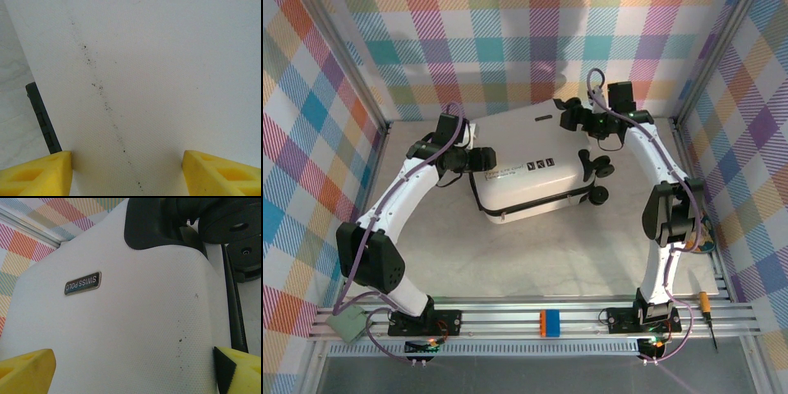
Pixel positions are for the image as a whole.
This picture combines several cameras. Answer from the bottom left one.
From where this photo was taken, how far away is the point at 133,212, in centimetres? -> 13.9 centimetres
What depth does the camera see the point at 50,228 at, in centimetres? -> 57.1 centimetres
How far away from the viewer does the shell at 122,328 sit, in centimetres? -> 11.6 centimetres
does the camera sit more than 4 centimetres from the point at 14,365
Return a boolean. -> true
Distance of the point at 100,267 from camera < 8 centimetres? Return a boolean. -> false
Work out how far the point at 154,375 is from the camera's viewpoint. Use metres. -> 0.093 metres
